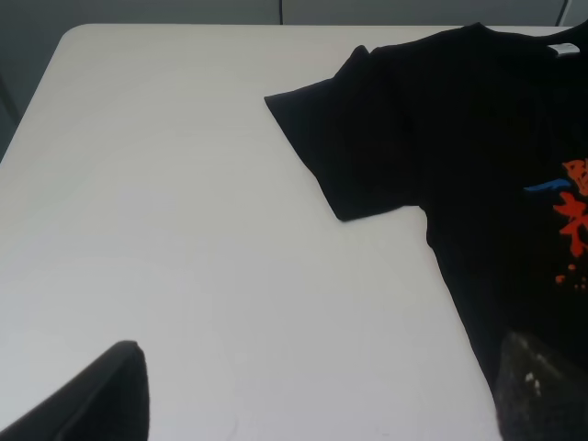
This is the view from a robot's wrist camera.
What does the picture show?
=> A black T-shirt with a colourful print lies partly in view on a white table, with dark gripper tips at the bottom edge.
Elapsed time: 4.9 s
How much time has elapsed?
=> 4.9 s
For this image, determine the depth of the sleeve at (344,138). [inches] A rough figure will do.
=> I'd say 22 in.
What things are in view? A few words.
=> Black T-shirt, white table, gripper fingers
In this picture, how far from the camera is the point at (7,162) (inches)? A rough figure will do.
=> Its depth is about 21 in.
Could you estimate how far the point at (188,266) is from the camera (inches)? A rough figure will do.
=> Maybe 18 in.
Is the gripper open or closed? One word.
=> Open
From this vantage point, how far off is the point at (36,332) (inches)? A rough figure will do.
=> Looks like 17 in.
